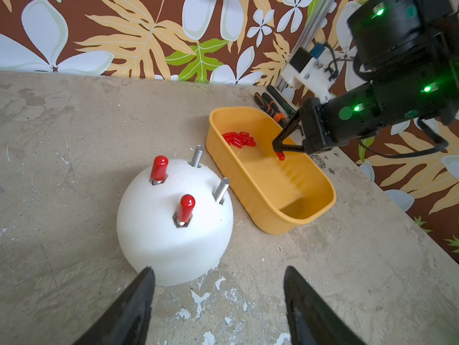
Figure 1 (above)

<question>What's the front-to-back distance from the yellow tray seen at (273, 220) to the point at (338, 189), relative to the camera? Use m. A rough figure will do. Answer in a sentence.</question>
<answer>The difference in camera distance, the point at (338, 189) minus the yellow tray seen at (273, 220), is 0.19 m.</answer>
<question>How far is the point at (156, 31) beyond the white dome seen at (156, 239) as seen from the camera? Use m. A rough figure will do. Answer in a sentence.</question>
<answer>Subtracting the depth of the white dome seen at (156, 239) from that of the point at (156, 31) gives 0.29 m.</answer>
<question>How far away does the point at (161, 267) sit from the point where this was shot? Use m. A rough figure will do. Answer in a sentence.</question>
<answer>Measured from the camera, the point at (161, 267) is 0.16 m away.</answer>
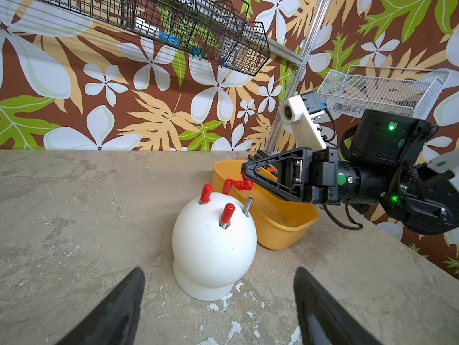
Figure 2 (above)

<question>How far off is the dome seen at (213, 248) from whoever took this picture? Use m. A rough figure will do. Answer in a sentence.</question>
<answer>The distance from the camera to the dome seen at (213, 248) is 0.22 m.</answer>
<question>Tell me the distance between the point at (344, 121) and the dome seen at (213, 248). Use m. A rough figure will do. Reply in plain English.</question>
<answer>Straight-line distance, the point at (344, 121) to the dome seen at (213, 248): 0.73 m.</answer>
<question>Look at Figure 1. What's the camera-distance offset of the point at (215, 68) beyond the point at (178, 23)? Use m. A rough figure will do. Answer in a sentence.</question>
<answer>The depth gap between the point at (178, 23) and the farther point at (215, 68) is 0.15 m.</answer>
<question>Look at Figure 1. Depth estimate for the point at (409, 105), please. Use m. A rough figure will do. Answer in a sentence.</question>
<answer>From where the picture was taken, the point at (409, 105) is about 0.20 m away.</answer>
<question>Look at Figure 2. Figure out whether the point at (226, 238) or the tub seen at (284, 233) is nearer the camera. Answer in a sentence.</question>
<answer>Of the two, the tub seen at (284, 233) and the point at (226, 238), the one nearest the camera is the point at (226, 238).</answer>
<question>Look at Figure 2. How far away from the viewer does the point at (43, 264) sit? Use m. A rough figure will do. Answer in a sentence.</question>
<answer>The camera's distance to the point at (43, 264) comes out to 0.23 m.</answer>
